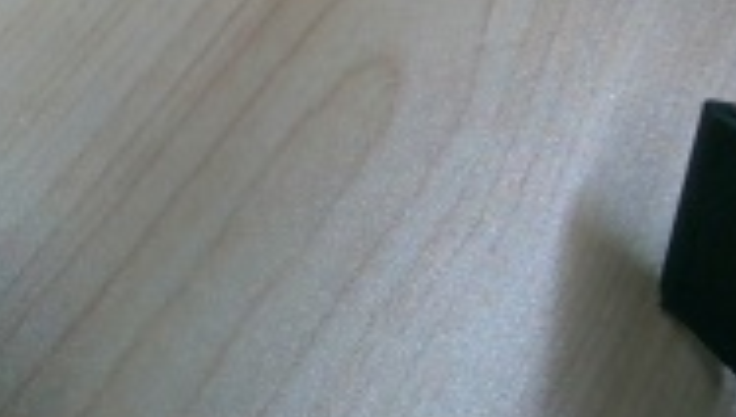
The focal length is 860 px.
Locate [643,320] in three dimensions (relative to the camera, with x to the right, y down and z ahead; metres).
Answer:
(0.029, 0.012, 0.104)

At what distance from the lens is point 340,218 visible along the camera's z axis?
0.10m

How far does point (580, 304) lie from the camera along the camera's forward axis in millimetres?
103

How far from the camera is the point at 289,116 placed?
10.4 centimetres

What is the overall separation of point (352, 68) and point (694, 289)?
4.4cm

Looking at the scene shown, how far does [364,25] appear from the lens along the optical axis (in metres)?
0.11

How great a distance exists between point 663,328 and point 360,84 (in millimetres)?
43

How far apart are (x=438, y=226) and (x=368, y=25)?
2.7cm

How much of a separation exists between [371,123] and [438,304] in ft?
0.07

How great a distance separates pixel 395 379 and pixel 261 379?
1.4cm

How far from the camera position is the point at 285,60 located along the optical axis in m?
0.11

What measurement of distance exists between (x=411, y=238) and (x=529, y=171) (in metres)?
0.02

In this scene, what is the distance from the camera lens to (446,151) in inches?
4.18

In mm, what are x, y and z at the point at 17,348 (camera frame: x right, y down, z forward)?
(-38, 15, 88)

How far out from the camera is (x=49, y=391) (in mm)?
88

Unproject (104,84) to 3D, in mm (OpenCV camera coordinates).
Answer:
(-32, -15, 100)

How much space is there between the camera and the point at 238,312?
0.311ft

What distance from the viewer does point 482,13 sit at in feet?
0.37

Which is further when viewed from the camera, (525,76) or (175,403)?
(525,76)
